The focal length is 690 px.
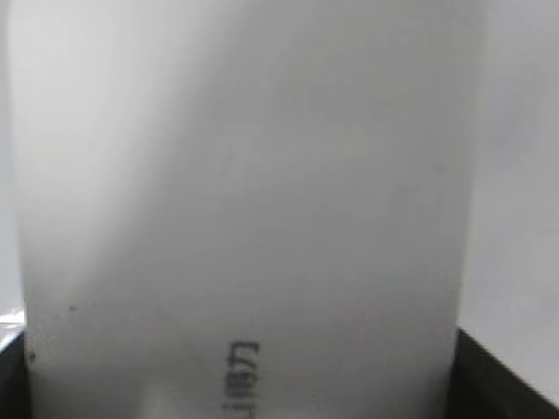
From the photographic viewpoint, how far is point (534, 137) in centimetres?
24.5

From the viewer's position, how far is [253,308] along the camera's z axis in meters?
0.10

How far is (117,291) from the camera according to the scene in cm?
9.4

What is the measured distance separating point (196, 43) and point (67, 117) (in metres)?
0.02

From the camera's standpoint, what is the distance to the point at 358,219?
95 millimetres

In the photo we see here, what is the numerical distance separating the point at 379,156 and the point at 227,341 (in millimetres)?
33

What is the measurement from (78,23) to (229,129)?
2.3 cm

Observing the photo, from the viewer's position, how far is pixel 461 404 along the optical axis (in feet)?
0.32

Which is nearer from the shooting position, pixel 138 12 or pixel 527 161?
pixel 138 12

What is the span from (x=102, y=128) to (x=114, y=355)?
32 millimetres

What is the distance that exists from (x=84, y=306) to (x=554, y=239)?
0.20 metres

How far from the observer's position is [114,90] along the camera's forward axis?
9.0 cm

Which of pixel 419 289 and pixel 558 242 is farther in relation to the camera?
pixel 558 242

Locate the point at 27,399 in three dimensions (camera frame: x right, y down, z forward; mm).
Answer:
(-35, 27, 95)

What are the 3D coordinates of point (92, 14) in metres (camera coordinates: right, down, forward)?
(-0.024, -0.025, 0.088)

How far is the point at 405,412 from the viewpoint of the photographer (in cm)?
10.3

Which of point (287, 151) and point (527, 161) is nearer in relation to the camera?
point (287, 151)

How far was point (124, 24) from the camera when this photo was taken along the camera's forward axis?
0.291 ft

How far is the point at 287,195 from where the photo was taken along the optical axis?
3.67 inches

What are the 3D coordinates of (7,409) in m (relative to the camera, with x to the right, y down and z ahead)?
(-0.035, 0.026, 0.088)
